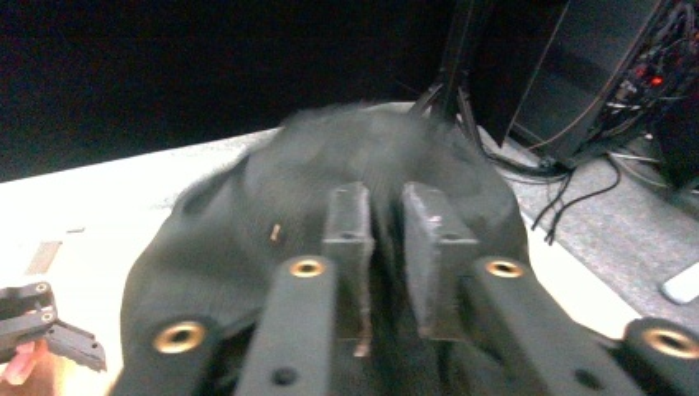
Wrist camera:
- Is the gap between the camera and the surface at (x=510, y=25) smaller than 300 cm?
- yep
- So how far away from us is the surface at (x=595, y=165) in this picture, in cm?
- Roughly 158.7 cm from the viewpoint.
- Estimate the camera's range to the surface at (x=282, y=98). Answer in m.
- 1.129 m, roughly.
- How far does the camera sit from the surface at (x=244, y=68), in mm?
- The camera is 993 mm from the surface at (x=244, y=68).
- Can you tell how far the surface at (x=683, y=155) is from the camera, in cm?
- About 135.9 cm.
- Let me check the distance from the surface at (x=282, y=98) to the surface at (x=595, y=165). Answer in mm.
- About 1398 mm.
